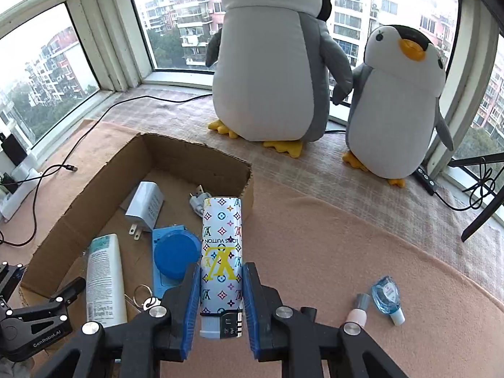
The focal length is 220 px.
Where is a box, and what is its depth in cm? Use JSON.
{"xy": [77, 211], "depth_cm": 22.7}
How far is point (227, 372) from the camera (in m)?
0.167
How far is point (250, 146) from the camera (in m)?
0.317
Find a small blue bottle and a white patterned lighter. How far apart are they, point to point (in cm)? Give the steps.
Small blue bottle: at (385, 291), depth ≈ 16.6 cm
White patterned lighter: at (220, 298), depth ≈ 10.9 cm
Gap across the image ≈ 16.6 cm
Depth gap = 16.6 - 10.9 = 5.7 cm
Distance = √(gap across the image² + depth gap²) = √(16.6² + 5.7²) = 17.6 cm
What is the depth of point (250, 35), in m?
0.198
